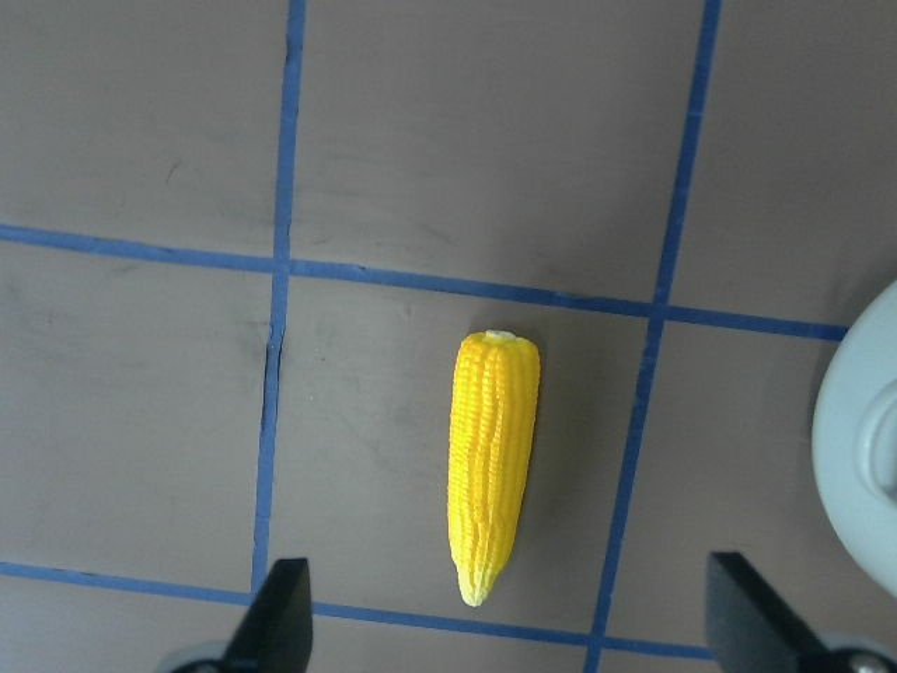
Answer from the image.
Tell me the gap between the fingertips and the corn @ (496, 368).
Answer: Something like 21.7 cm.
